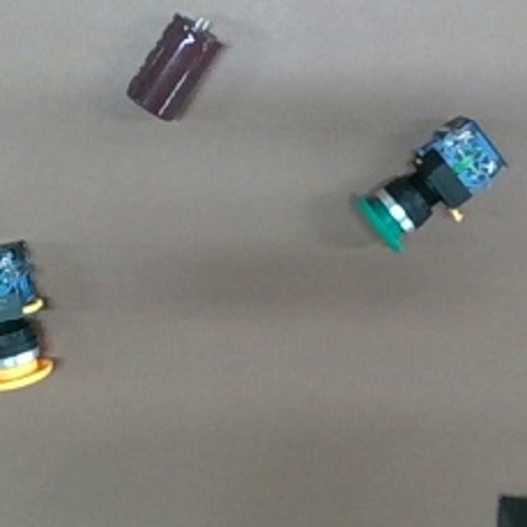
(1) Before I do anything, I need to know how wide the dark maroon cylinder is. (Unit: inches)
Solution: I'd put it at 1.2 inches.
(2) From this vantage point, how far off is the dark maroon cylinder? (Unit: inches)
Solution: The depth is 18.3 inches.
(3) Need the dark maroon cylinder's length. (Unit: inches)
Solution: Approximately 2.2 inches.
